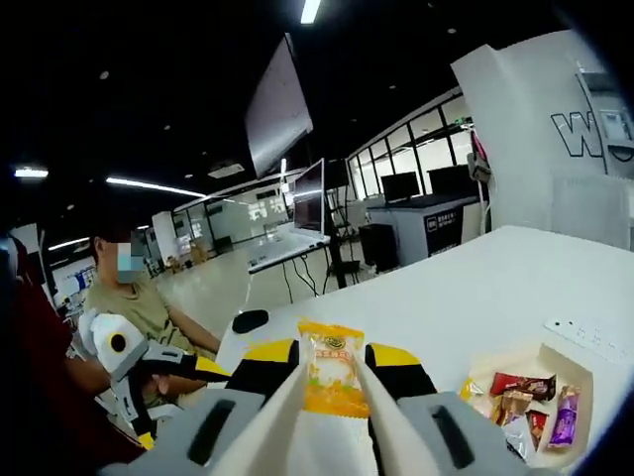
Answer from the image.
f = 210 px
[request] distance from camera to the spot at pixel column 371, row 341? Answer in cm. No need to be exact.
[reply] 34
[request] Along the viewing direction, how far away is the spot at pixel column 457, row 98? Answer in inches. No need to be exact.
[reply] 87
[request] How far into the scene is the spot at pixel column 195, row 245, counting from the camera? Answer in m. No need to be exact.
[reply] 5.05
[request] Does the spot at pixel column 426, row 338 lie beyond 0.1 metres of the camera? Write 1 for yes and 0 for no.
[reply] 1
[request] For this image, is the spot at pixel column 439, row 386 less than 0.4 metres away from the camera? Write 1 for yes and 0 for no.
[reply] 1
